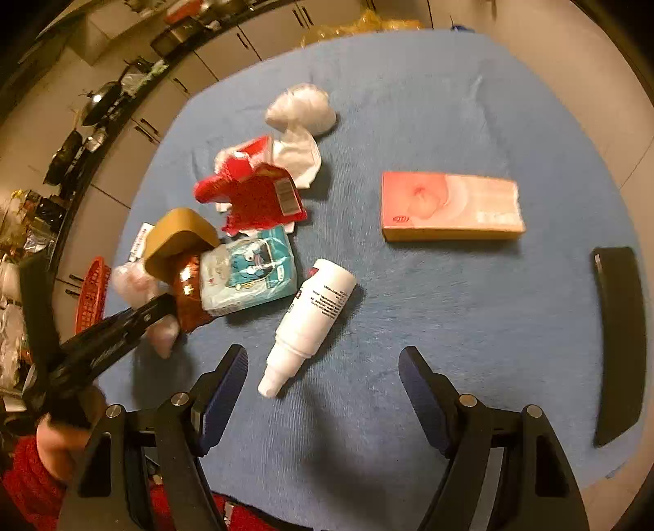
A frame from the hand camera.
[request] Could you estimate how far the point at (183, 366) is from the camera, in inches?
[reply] 8.0 in.
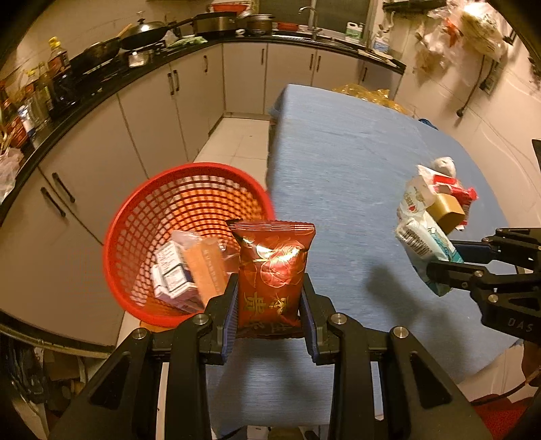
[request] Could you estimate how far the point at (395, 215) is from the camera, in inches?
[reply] 9.8 in.
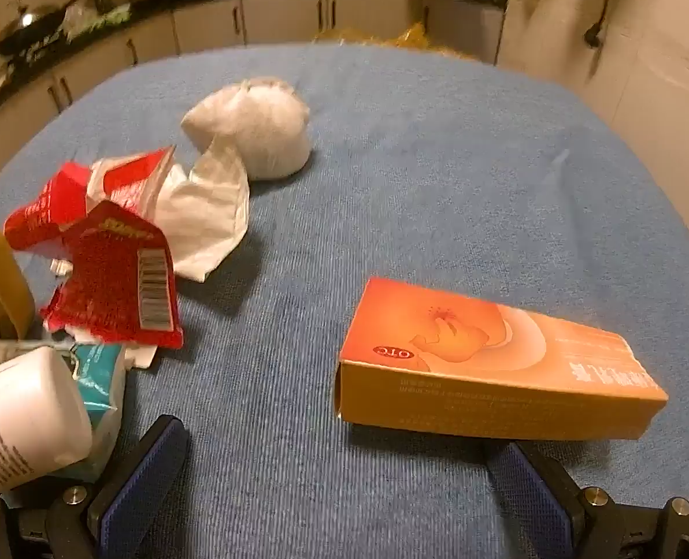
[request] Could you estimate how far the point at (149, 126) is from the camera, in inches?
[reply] 10.0 in.
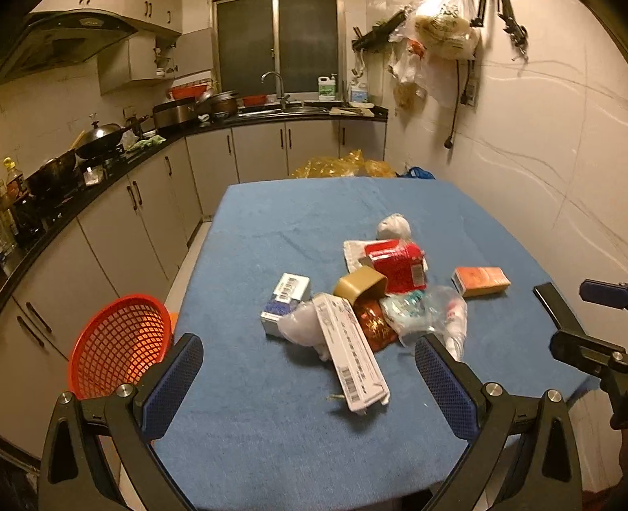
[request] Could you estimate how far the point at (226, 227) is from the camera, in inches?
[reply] 19.2 in.
